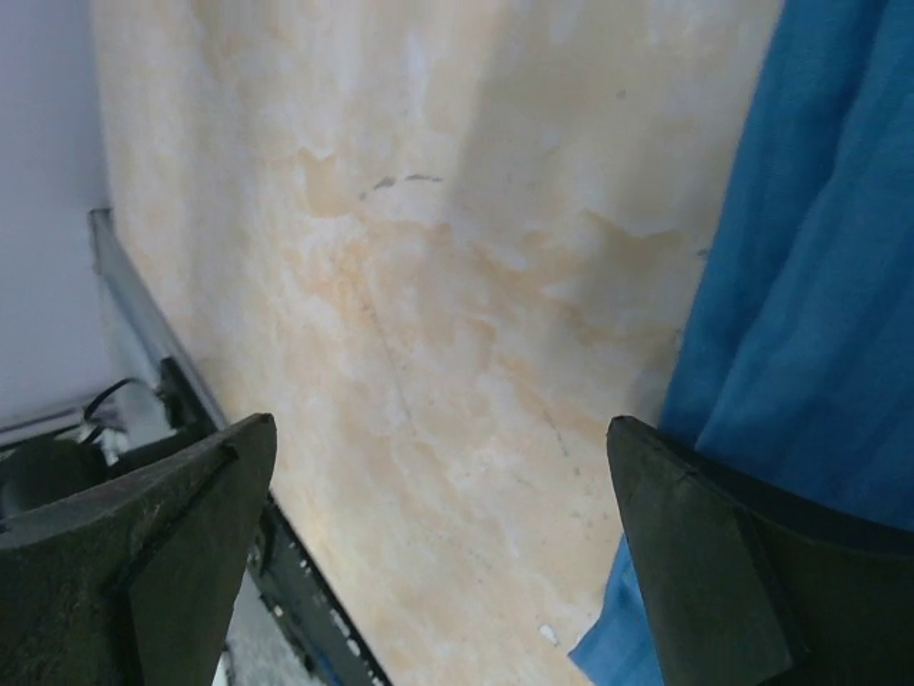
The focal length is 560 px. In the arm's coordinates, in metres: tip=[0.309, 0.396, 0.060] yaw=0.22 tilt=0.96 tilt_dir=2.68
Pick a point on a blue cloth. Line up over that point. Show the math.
Blue cloth: pixel (791, 386)
Where the gripper would land: (542, 384)
Offset right in the image ≈ 0.074 m
Offset up in the image ≈ 0.030 m
Image right, in the arm's axes = (cos(yaw), sin(yaw)) = (cos(0.22), sin(0.22)) = (0.976, 0.218)
Image up, in the arm's axes = (-sin(yaw), cos(yaw)) = (-0.218, 0.976)
Move = offset right × image right + offset up × image up = 0.074 × (0.976, 0.218) + 0.030 × (-0.218, 0.976) = (0.066, 0.045) m
Target = tip + move = (0.309, 0.396) + (0.066, 0.045) = (0.375, 0.441) m
Length of the move = √(0.066² + 0.045²) = 0.080 m
Lined up already (within 0.02 m)? 0.080 ≥ 0.02, so no
